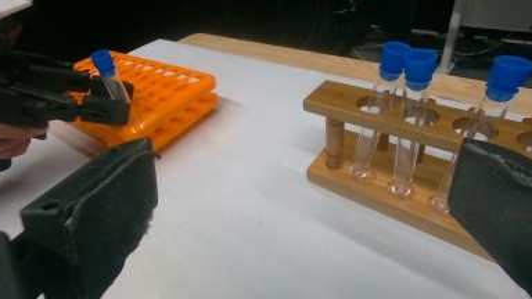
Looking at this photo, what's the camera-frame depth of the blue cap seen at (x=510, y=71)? About 14 centimeters.
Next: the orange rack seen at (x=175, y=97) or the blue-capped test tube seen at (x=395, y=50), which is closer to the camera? It looks like the blue-capped test tube is nearer.
